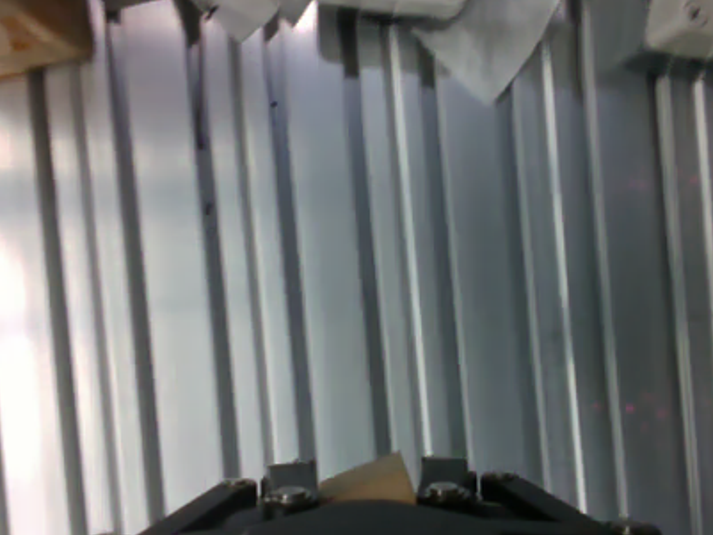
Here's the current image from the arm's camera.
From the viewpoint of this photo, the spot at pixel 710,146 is 42 centimeters away.
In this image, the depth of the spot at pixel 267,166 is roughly 42 centimeters.
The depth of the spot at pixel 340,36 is 41 centimeters.
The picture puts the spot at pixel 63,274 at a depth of 42 centimeters.
